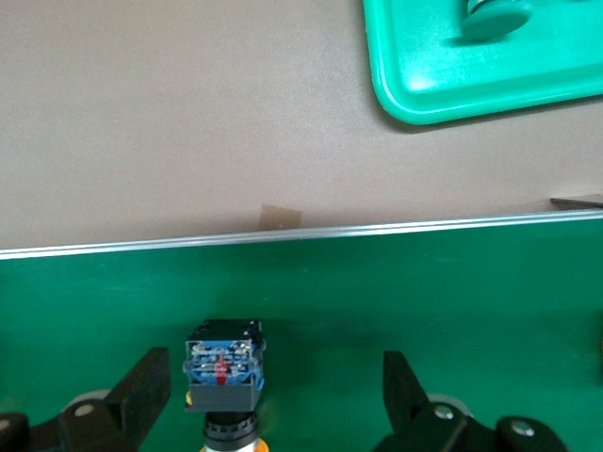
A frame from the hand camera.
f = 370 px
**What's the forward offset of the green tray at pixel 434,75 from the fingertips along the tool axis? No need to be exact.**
9 centimeters

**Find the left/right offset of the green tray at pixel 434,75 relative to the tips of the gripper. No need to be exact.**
10 centimeters right

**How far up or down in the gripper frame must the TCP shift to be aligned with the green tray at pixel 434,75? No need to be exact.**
15 centimeters up

